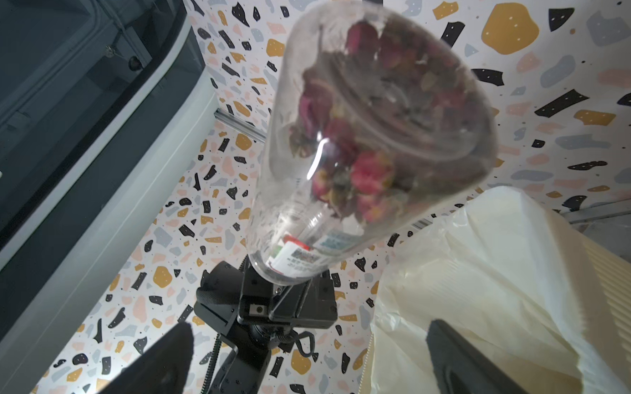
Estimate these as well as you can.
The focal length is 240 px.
Between the surface at (483, 64) and the surface at (590, 319), the distance is 36.0 cm.
Comparing how far the surface at (69, 80) and the surface at (246, 299) are from the camera, the farther is the surface at (69, 80).
Between the surface at (227, 214) and the surface at (590, 319), the more distant from the lens is the surface at (227, 214).
